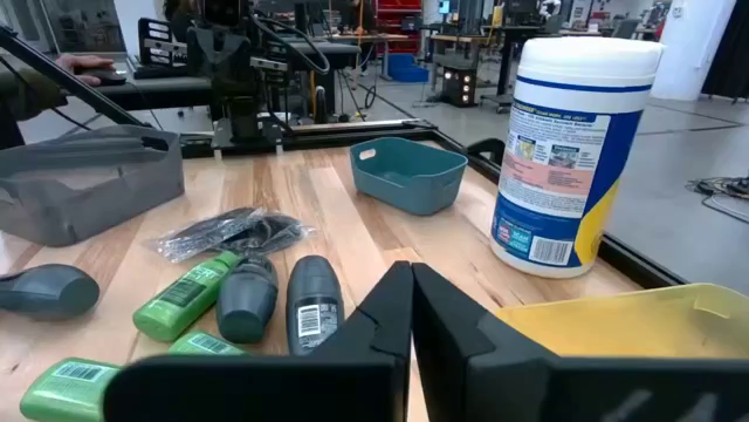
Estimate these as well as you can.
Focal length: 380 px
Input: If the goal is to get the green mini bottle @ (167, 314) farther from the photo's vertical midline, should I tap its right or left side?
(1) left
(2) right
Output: (2)
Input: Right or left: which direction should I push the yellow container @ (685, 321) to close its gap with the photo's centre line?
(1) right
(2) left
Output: (2)
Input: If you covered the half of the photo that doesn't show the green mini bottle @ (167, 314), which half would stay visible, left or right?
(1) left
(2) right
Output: (1)
